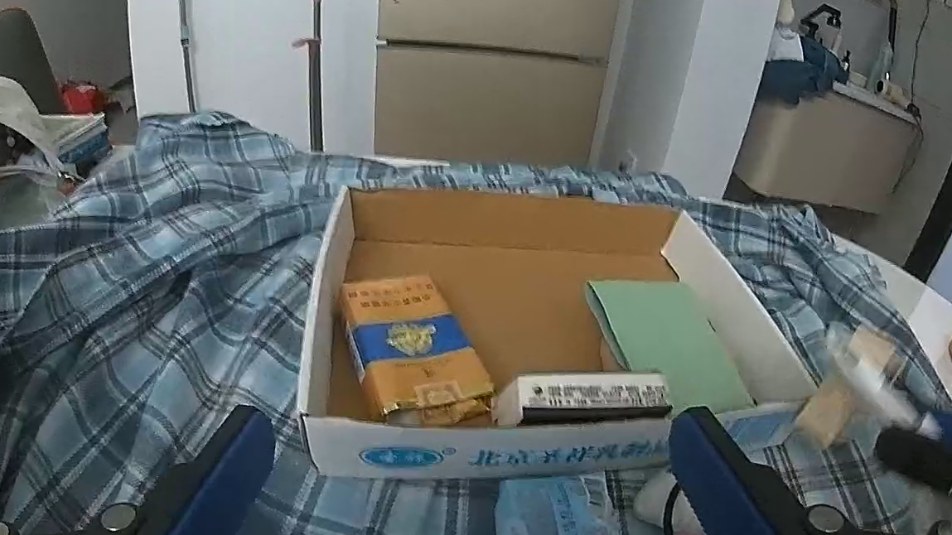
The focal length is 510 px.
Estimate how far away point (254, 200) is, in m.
0.359
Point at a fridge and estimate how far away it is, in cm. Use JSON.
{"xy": [483, 45], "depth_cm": 103.7}
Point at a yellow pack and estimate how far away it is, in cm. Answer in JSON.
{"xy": [414, 359], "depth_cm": 22.6}
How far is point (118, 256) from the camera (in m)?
0.255
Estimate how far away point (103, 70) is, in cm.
256.2
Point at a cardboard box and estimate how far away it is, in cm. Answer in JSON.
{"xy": [511, 262], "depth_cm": 33.2}
